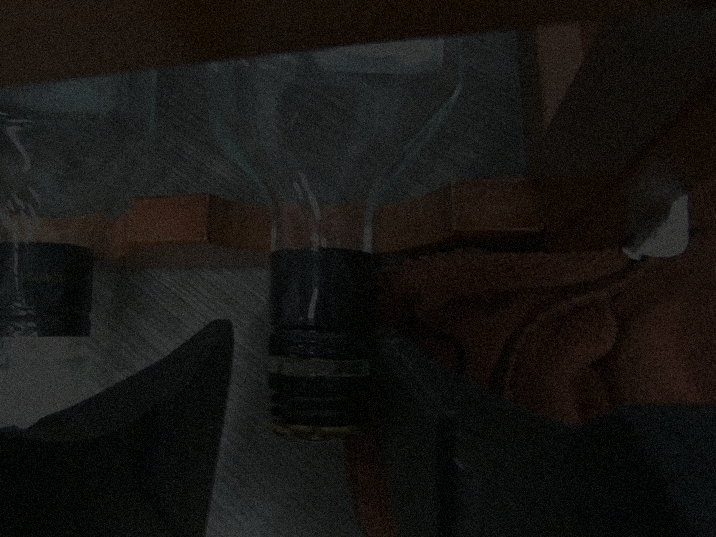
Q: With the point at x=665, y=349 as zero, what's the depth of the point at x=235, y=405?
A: 4.3 centimetres
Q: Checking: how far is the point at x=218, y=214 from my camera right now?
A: 14.3 centimetres
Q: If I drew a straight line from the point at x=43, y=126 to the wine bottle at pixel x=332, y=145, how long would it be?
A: 8.7 centimetres
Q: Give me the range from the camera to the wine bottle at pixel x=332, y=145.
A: 12.3 centimetres
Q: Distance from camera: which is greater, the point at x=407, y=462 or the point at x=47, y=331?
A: The point at x=47, y=331
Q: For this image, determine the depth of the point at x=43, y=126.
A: 13.3 centimetres
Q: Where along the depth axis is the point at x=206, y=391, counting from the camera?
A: 10.8 centimetres
